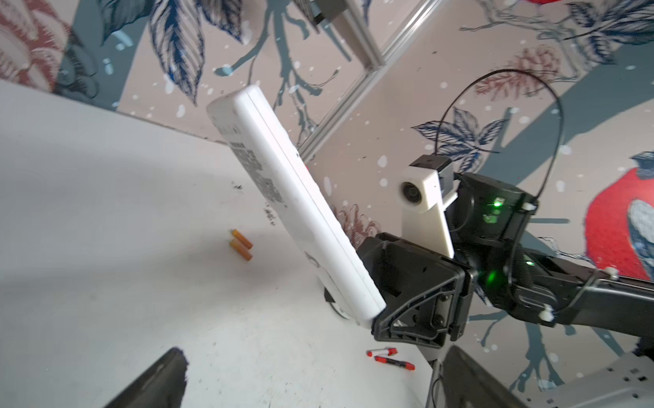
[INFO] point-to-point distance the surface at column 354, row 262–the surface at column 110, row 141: 43.7cm
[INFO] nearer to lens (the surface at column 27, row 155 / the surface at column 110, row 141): the surface at column 27, row 155
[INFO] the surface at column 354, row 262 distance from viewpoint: 16.4cm
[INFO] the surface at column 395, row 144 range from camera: 80.6cm
